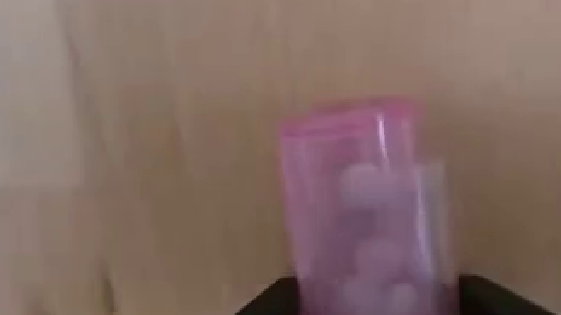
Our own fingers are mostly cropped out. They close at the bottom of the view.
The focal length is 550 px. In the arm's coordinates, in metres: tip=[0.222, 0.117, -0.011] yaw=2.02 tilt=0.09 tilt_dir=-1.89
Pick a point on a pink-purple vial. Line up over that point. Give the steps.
Pink-purple vial: pixel (364, 246)
Where the gripper would land: (392, 304)
Offset right in the image ≈ -0.006 m
Offset up in the image ≈ 0.016 m
Image right, in the arm's axes = (cos(yaw), sin(yaw)) = (cos(2.02), sin(2.02)) = (-0.434, 0.901)
Image up, in the arm's axes = (-sin(yaw), cos(yaw)) = (-0.901, -0.434)
Move = offset right × image right + offset up × image up = -0.006 × (-0.434, 0.901) + 0.016 × (-0.901, -0.434) = (-0.012, -0.012) m
Target = tip + move = (0.222, 0.117) + (-0.012, -0.012) = (0.210, 0.105) m
Distance to move = √((-0.012)² + (-0.012)²) = 0.017 m
Lined up before the move (within 0.02 m)? 0.017 < 0.02, so yes
